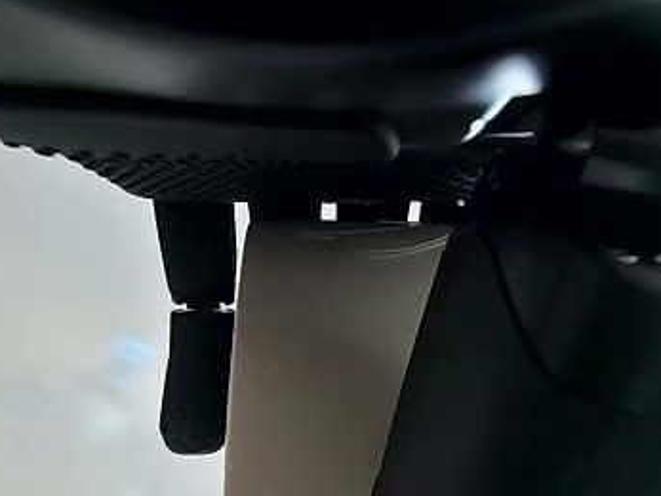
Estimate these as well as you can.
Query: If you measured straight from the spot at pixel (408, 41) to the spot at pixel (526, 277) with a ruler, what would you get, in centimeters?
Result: It comes to 2.3 cm.
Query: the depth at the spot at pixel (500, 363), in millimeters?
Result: The depth is 54 mm.
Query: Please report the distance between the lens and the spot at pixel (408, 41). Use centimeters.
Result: About 4.8 cm.
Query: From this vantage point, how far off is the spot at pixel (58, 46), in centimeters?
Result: Depth: 5.0 cm.
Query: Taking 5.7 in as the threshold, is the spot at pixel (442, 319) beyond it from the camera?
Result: no
